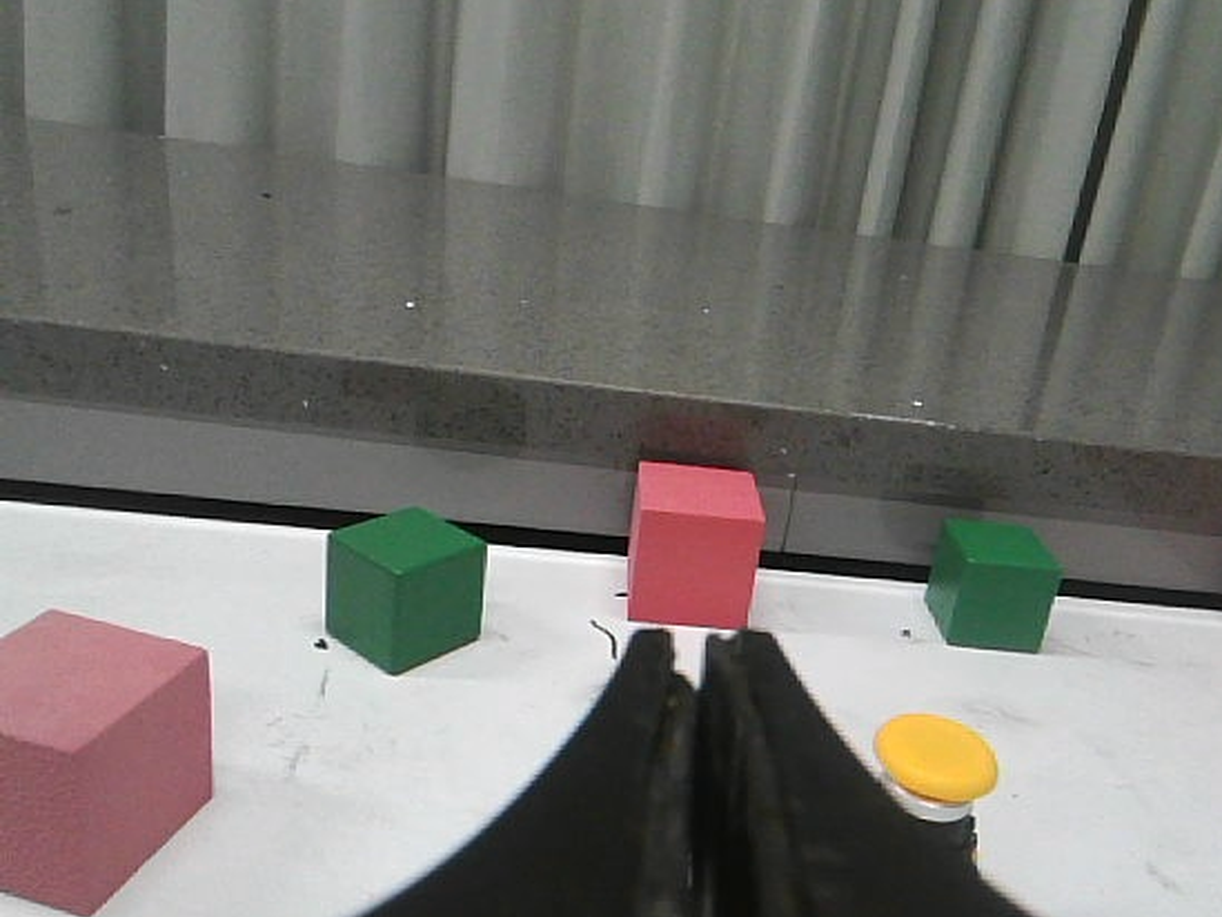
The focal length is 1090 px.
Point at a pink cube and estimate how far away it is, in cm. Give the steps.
Location: (105, 704)
Edge pixels: (105, 624), (105, 900)
Span in the image = 900 − 624 = 276 px
Actual span ≈ 8.5 cm
Depth = focal length × actual span / span in the image = 1090 × 8.5 / 276 = 33.6 cm
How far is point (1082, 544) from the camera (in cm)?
60.8
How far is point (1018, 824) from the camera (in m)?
0.42
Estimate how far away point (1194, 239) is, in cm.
120.8
